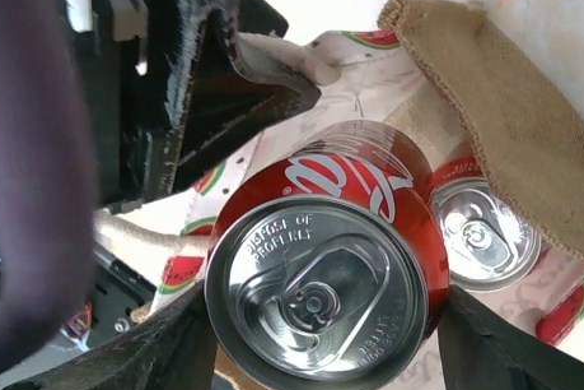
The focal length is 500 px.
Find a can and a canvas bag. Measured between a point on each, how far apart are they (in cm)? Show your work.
Can: pixel (328, 269), depth ~ 12.0 cm
Canvas bag: pixel (439, 75), depth ~ 16.4 cm
Gap across the image ~ 6.9 cm
Depth gap = 16.4 - 12.0 = 4.4 cm
Distance = sqrt(gap across the image**2 + depth gap**2) = sqrt(6.9**2 + 4.4**2) = 8.2 cm
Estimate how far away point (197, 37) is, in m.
0.109
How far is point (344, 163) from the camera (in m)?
0.125
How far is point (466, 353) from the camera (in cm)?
11.0
